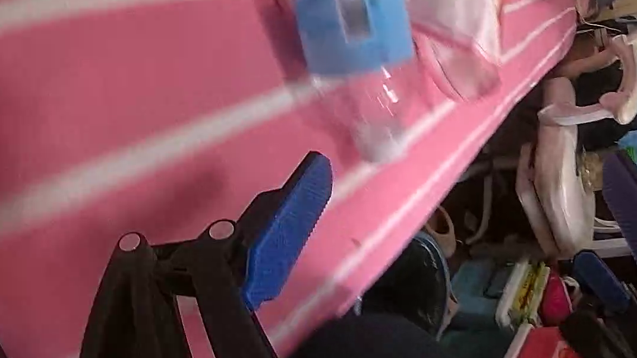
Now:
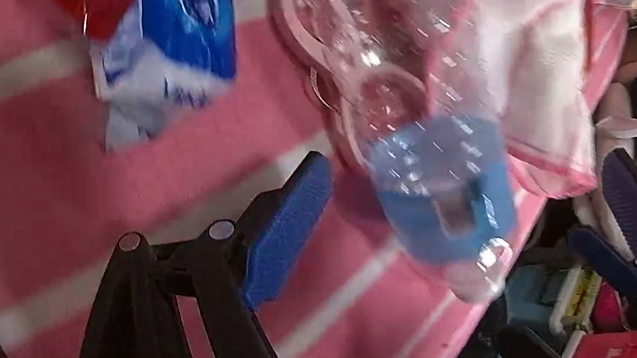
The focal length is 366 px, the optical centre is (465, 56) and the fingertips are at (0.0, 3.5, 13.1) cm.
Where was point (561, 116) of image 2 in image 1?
[465, 0]
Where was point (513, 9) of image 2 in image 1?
out of view
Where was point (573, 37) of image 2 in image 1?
out of view
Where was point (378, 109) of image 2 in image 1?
out of view
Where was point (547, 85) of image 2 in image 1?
out of view
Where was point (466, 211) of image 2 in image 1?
[363, 15]
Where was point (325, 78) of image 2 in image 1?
out of view
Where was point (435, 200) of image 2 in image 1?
out of view
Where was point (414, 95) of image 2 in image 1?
out of view
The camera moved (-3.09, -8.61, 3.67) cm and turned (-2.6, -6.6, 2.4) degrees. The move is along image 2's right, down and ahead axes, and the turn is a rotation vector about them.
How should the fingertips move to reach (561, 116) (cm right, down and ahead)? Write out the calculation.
In image 1: (465, 0)
Lens distortion: small
Corrected for the turn = (465, 0) rotated by (2.6, 6.6, -2.4) degrees = (505, -18)
Shift in y = -18 - 116 = -134 px
Pixels from centre = -18 - 56 = -74 px
Depth = (focal length * move down - pixels from centre * move ahead) / shift = (366 * (-8.61) - (-74) * 3.67) / (-134) = (-3151.26 - (-271.58)) / (-134) = -2879.68 / (-134) = 21.5 cm
Right of the camera ~ 5.8 cm
Down from the camera ~ 3.6 cm
From the fingertips = (right, down, depth) - fingertips = (5.8, 3.6, 21.5) - (0.0, 3.5, 13.1) = (5.8, 0.1, 8.4) cm
Would closing now pinch that exact spot? no
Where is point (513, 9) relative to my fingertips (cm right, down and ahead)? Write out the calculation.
In image 1: out of view, so can't triangulate
Depth by eye ~ 18.3 cm
Right of the camera = (x - centre x) * depth / focal length = (513 - 465) * 18.3 / 366 = 2.4 cm
Down from the camera = (y - centre y) * depth / focal length = (9 - 56) * 18.3 / 366 = -2.4 cm
From the fingertips = (right, down, depth) - fingertips = (2.4, -2.4, 18.3) - (0.0, 3.5, 13.1) = (2.4, -5.9, 5.2) cm
Would closing now pinch that exact spot? no
